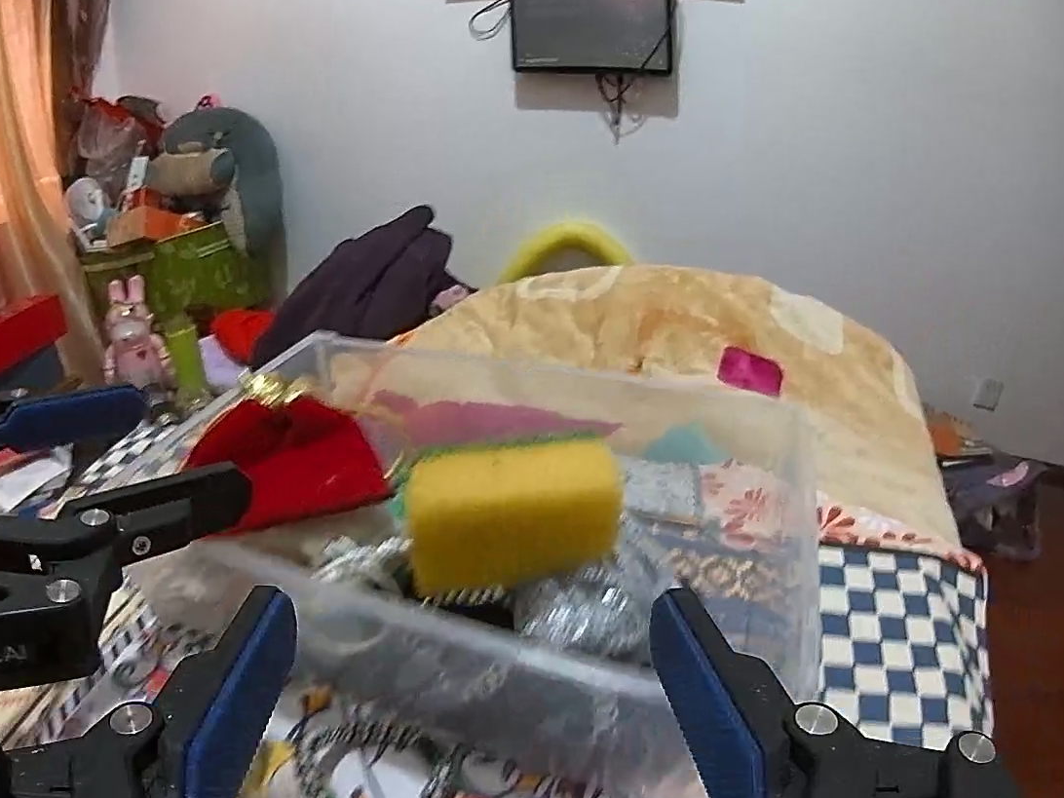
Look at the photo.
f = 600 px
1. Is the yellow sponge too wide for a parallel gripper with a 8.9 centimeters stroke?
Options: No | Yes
No
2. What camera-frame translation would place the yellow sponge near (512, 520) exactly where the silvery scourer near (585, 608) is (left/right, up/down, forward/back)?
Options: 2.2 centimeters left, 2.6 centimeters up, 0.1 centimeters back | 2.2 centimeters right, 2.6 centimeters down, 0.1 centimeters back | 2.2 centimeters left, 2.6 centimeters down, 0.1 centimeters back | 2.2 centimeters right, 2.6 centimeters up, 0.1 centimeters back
2.2 centimeters right, 2.6 centimeters down, 0.1 centimeters back
